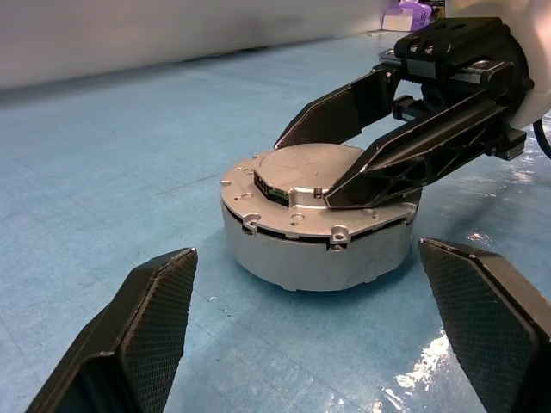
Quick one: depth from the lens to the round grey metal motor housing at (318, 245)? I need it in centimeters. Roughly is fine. 12 cm.
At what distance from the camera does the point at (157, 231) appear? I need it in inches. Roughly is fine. 8 in.
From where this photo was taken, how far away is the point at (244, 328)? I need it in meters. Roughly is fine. 0.14 m.
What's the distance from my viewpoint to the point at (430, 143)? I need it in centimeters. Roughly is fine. 12 cm.
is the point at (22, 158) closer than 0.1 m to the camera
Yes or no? No.
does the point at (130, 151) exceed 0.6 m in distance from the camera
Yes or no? No.
